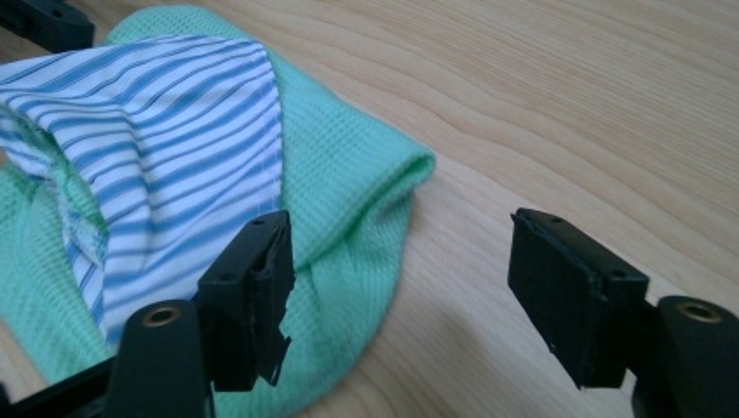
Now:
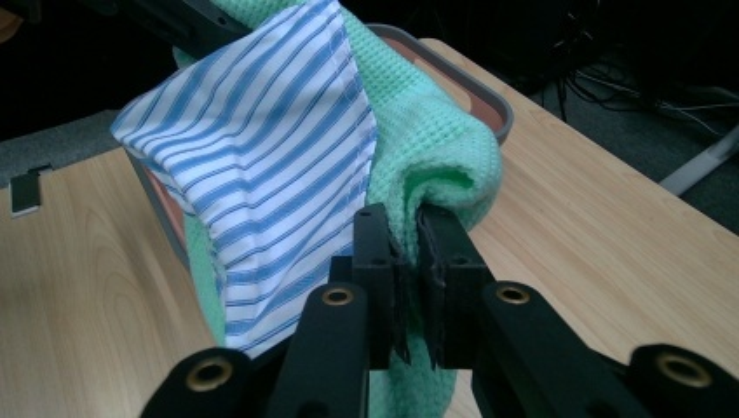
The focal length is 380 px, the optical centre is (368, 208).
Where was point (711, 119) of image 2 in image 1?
out of view
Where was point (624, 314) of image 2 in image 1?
out of view
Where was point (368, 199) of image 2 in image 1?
moved
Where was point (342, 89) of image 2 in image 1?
moved
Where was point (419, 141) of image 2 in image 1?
moved
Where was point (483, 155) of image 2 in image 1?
moved
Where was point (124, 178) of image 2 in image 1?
out of view
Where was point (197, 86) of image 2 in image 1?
moved
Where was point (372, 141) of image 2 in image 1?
moved
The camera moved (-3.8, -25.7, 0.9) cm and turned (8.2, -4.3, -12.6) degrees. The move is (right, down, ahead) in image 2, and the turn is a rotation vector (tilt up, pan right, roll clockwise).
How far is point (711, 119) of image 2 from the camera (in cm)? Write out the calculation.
In image 1: out of view, so can't triangulate
Estimated depth ≈ 147.6 cm
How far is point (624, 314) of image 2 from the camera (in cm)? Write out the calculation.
In image 1: out of view, so can't triangulate
Estimated depth ≈ 29.7 cm
